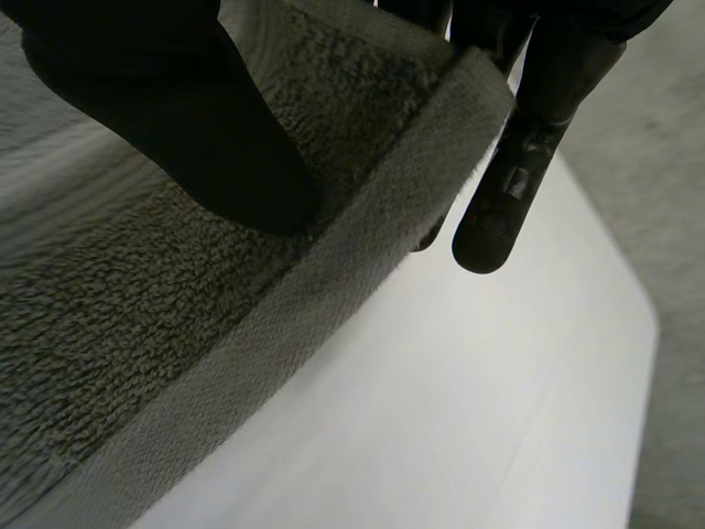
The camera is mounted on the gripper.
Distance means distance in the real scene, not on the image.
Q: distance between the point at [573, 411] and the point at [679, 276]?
Approx. 13.5 inches
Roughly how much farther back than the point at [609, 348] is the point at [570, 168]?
Approx. 5.9 inches
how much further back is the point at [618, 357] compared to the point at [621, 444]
Approx. 2.4 inches
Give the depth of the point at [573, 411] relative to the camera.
Approx. 14.4 inches
